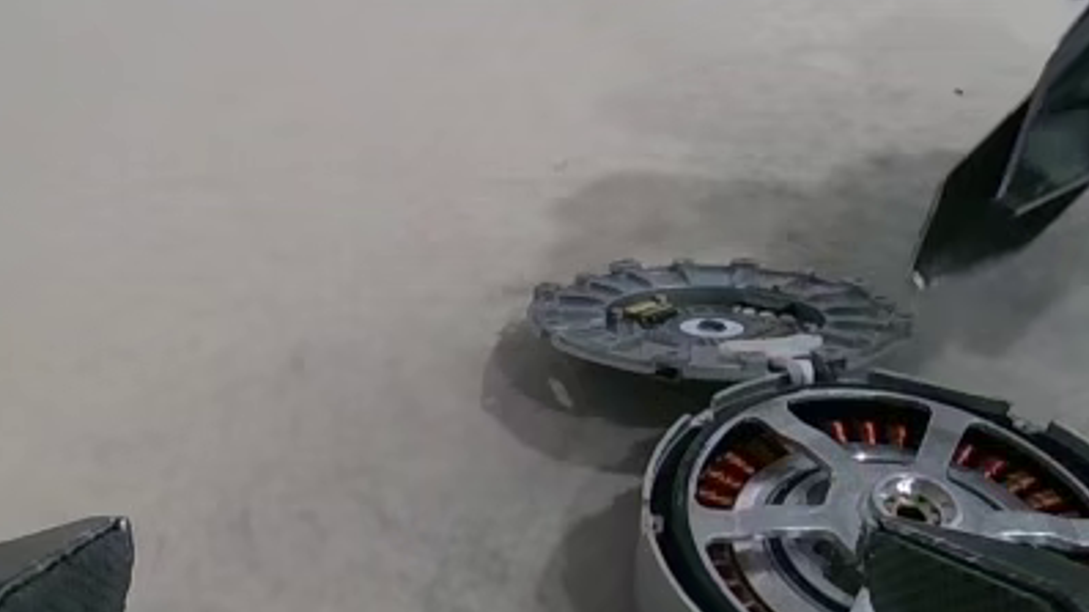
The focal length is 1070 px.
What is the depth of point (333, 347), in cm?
28.2
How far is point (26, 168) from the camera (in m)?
0.376
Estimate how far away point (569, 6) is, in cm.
46.1
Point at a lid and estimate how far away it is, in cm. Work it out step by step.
Location: (731, 322)
Edge pixels: (530, 321), (909, 321)
Size in the image = 909 - 530 = 379 px
Actual size: about 8.9 cm
Distance from the camera = focal length * actual size / size in the image = 1070 * 8.9 / 379 = 25.1 cm
